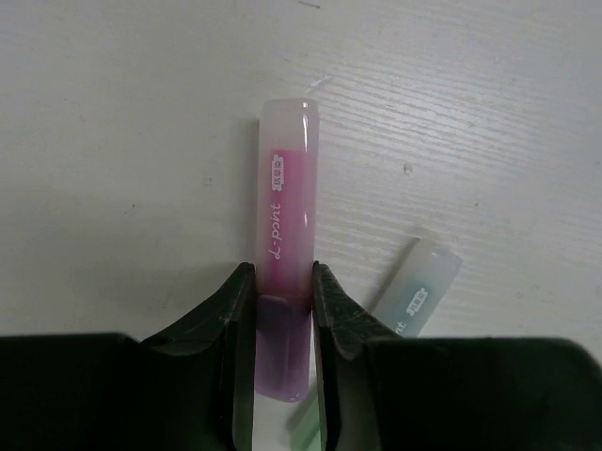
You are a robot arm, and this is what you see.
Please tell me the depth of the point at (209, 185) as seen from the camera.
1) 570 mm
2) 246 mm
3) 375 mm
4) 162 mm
4
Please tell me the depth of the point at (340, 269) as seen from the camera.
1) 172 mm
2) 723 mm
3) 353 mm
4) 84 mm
1
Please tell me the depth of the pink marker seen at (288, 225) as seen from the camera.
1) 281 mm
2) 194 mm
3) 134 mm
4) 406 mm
3
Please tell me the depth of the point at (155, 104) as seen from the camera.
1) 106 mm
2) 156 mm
2
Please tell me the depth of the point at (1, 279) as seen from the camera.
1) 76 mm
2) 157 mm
2
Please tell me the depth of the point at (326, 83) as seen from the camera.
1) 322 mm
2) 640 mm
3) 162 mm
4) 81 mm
3
